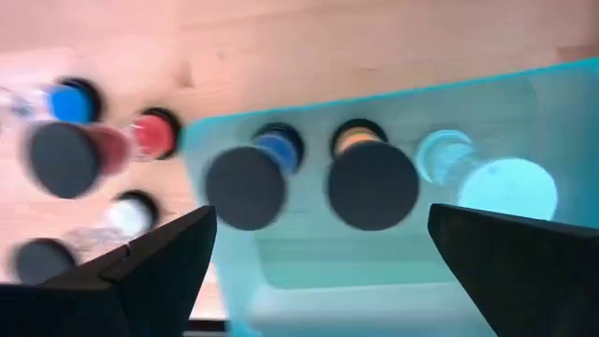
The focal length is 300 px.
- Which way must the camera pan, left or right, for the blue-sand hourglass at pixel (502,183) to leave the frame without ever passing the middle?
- Left
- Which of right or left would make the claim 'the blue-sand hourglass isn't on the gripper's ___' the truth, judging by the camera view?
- Left
